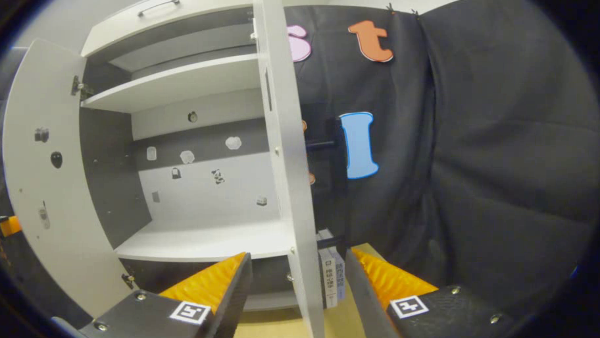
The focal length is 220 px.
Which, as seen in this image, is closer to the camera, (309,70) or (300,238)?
(300,238)

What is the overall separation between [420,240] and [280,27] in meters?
1.411

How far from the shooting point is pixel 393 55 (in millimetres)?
900

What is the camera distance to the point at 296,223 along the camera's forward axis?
14.2 cm

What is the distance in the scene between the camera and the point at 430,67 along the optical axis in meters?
0.867

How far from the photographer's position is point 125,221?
18.61 inches

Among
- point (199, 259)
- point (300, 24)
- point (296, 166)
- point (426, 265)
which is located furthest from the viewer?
point (426, 265)

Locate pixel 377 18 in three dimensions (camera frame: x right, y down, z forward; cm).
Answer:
(45.8, -97.6, 85.8)

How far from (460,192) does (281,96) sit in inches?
41.12

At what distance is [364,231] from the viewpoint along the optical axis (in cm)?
107.6

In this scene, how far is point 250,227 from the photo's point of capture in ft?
2.022

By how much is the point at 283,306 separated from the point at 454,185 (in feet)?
3.131

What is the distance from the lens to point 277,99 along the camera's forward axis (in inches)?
5.03

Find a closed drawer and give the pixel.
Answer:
[168, 14]

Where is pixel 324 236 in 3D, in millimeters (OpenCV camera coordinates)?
(90, 282, 745)

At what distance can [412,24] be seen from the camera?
2.698ft

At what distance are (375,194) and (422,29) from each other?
3.687 feet

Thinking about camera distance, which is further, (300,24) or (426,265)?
(426,265)

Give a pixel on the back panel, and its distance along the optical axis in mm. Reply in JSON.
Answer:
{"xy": [200, 181], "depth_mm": 683}
